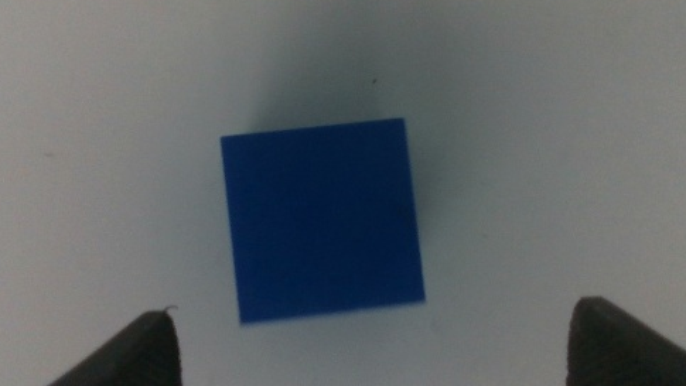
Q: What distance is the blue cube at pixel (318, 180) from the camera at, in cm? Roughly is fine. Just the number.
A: 17
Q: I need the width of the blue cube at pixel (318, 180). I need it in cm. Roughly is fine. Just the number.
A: 5
